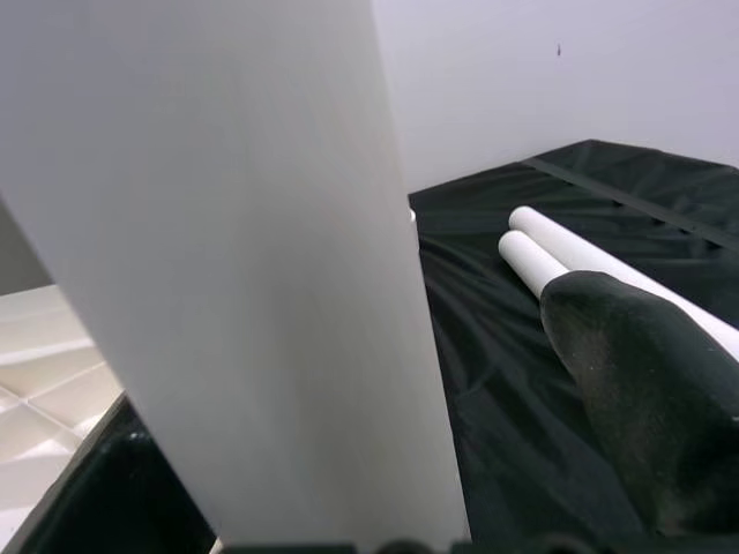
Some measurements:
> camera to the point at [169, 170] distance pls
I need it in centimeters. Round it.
7 cm, roughly.
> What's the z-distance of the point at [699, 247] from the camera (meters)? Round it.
I'd estimate 0.36 m.
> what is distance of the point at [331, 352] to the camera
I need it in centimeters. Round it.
The camera is 6 cm from the point at [331, 352].
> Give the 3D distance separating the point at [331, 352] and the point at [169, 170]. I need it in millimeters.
roughly 34 mm
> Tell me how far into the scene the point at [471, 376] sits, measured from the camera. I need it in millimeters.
That's 259 mm.
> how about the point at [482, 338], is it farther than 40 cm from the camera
nope
